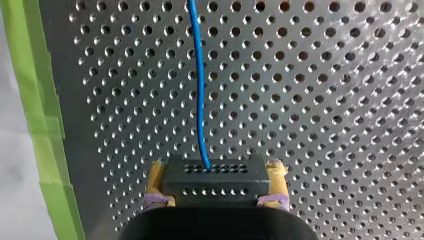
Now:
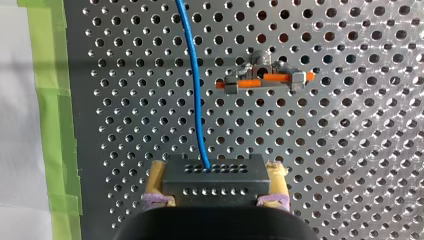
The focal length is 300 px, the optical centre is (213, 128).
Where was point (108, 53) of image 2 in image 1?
out of view
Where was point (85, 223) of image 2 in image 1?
[69, 147]
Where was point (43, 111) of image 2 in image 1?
[8, 20]
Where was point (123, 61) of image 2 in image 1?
out of view
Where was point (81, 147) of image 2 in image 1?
[56, 63]
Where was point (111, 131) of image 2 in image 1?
[88, 44]
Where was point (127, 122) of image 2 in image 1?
[106, 34]
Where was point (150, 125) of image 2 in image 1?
[132, 37]
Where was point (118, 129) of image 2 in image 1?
[96, 42]
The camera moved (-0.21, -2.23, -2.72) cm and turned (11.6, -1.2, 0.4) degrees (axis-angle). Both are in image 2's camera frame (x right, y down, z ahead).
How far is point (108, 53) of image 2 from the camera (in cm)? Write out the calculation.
In image 1: out of view, so can't triangulate
Depth ≈ 30.3 cm
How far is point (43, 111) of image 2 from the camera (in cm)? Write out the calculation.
In image 1: (8, 20)
Lens distortion: small
Corrected for the turn = (8, 20) rotated by (-11.6, 1.2, -0.4) degrees = (26, 87)
Parallax in y = 87 − 111 = -24 px
Pixels from centre = 87 − 128 = -41 px
Depth = (focal length × move down − pixels from centre × move ahead) ÷ parallax = (300 × (-2.23) − (-41) × (-2.72)) ÷ (-24) = (-669 − 111.52) ÷ (-24) = -780.52 ÷ (-24) = 32.5 cm
